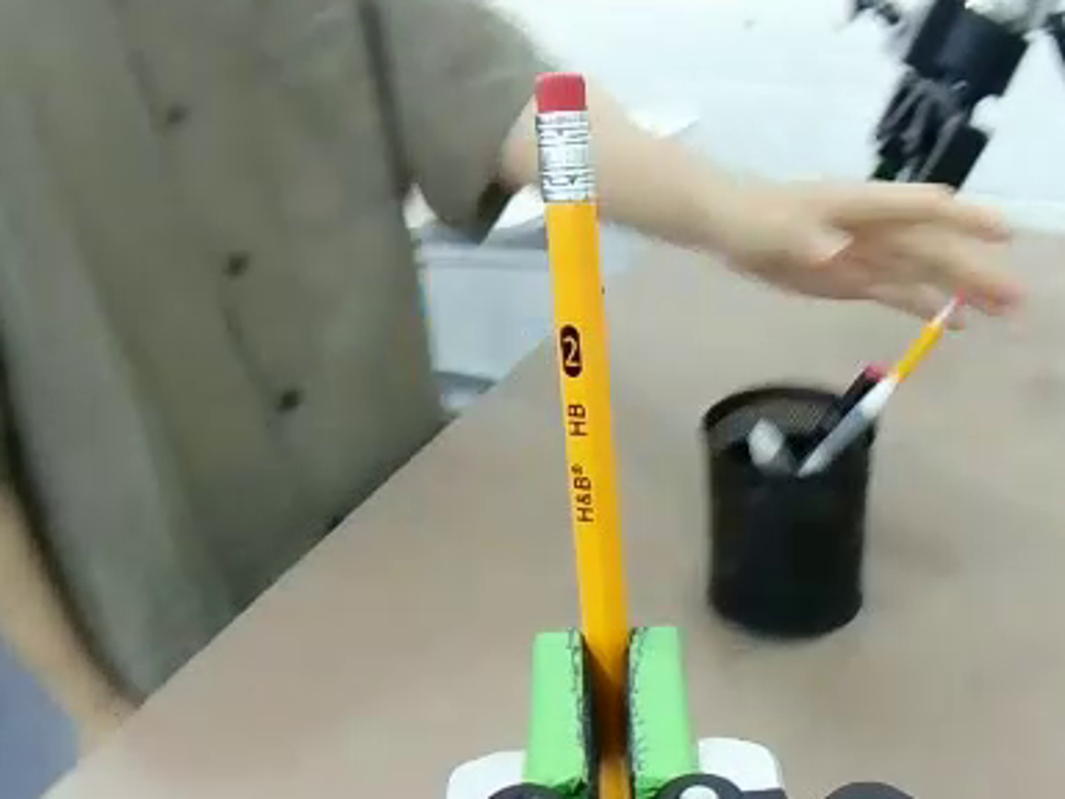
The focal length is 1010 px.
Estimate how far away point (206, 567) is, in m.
0.68
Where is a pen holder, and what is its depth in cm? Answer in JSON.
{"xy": [783, 531], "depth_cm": 43.7}
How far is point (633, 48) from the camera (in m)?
1.90
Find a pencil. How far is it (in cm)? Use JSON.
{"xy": [561, 120], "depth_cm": 12.5}
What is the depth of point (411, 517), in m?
0.59
